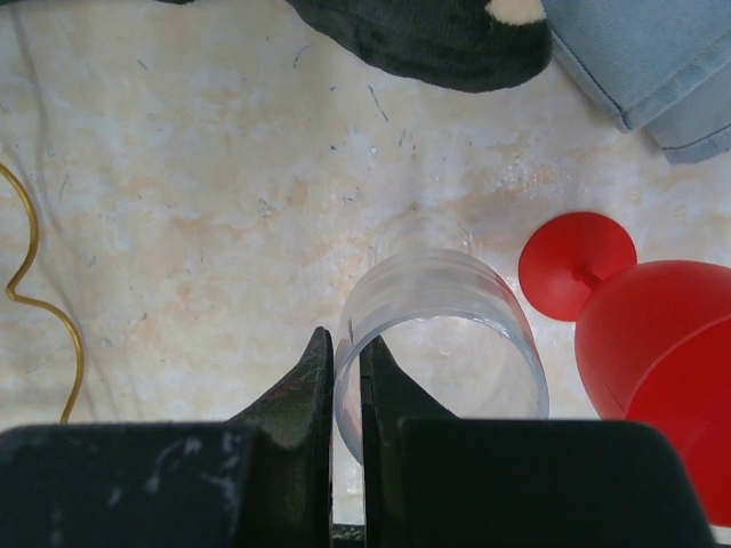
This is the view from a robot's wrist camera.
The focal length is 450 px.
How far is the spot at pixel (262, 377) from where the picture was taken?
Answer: In camera coordinates, the spot at pixel (262, 377) has a depth of 13.4 inches.
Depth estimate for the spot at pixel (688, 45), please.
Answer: The distance between the camera and the spot at pixel (688, 45) comes out to 8.4 inches.
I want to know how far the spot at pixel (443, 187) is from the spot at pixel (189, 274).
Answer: The actual distance between the spot at pixel (443, 187) and the spot at pixel (189, 274) is close to 7.5 inches.
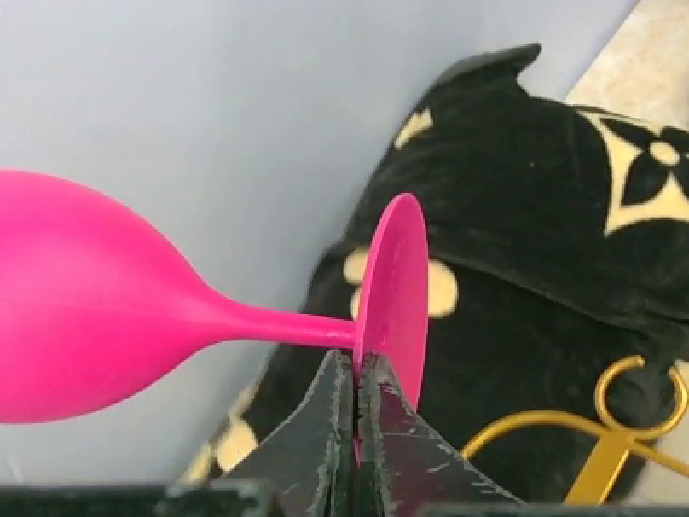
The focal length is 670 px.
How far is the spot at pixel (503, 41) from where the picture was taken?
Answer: In camera coordinates, the spot at pixel (503, 41) has a depth of 29.1 inches.
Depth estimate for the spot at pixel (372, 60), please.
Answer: The distance between the camera and the spot at pixel (372, 60) comes out to 24.8 inches.
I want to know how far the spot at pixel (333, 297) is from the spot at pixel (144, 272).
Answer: The actual distance between the spot at pixel (333, 297) and the spot at pixel (144, 272) is close to 15.4 inches.
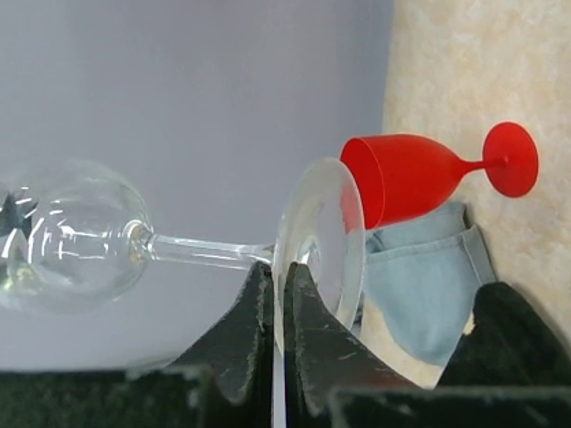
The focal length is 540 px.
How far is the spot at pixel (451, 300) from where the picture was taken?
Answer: In camera coordinates, the spot at pixel (451, 300) has a depth of 23.5 inches.
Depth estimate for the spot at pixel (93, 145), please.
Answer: The distance between the camera and the spot at pixel (93, 145) comes out to 26.7 inches.
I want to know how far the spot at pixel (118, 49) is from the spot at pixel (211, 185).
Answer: The actual distance between the spot at pixel (118, 49) and the spot at pixel (211, 185) is close to 8.9 inches.
